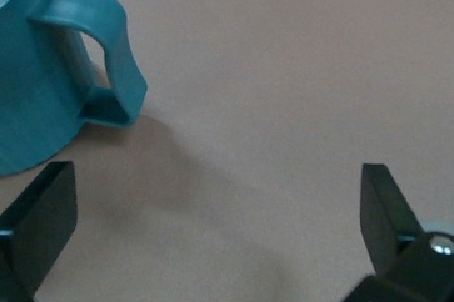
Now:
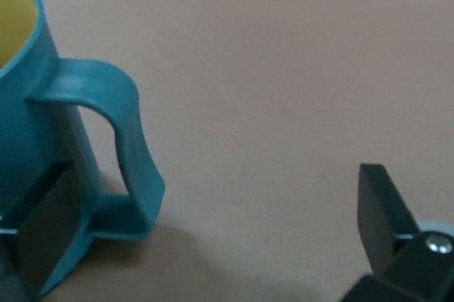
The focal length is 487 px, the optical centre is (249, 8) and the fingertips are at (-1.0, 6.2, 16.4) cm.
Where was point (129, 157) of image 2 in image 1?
[116, 70]
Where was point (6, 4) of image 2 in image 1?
out of view
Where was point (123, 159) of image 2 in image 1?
[110, 72]
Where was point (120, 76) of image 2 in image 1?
[111, 2]
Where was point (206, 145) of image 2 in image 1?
[188, 49]
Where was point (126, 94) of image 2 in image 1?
[116, 19]
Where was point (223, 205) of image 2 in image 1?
[198, 104]
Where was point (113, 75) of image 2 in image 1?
[104, 1]
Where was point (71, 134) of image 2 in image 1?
[67, 42]
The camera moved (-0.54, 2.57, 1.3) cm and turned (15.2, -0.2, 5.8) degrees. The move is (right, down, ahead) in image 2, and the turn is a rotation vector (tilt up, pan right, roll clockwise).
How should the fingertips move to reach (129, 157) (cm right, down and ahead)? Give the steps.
Match in image 1: (116, 70)
Lens distortion: small
Corrected for the turn = (116, 70) rotated by (-15.2, 0.2, -5.8) degrees = (122, 224)
Shift in y = 224 - 157 = 67 px
Pixels from centre = 224 - 8 = 216 px
Depth = (focal length · move down - pixels from centre · move ahead) / shift = (487 · 2.57 - 216 · 1.3) / 67 = (1251.59 - 280.8) / 67 = 970.79 / 67 = 14.5 cm
Right of the camera = (x - centre x) · depth / focal length = (129 - 249) · 14.5 / 487 = -3.6 cm
Down from the camera = (y - centre y) · depth / focal length = (157 - 8) · 14.5 / 487 = 4.4 cm
From the fingertips = (right, down, depth) - fingertips = (-3.6, 4.4, 14.5) - (-1.0, 6.2, 16.4) = (-2.6, -1.8, -1.9) cm
Is that point where the fingertips would close? no
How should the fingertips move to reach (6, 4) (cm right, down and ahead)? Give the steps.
Match in image 1: out of view, so can't triangulate
Depth by eye ≈ 17.5 cm
Right of the camera = (x - centre x) · depth / focal length = (6 - 249) · 17.5 / 487 = -8.7 cm
Down from the camera = (y - centre y) · depth / focal length = (4 - 8) · 17.5 / 487 = -0.1 cm
From the fingertips = (right, down, depth) - fingertips = (-8.7, -0.1, 17.5) - (-1.0, 6.2, 16.4) = (-7.7, -6.3, 1.1) cm
Is that point where the fingertips would close? no
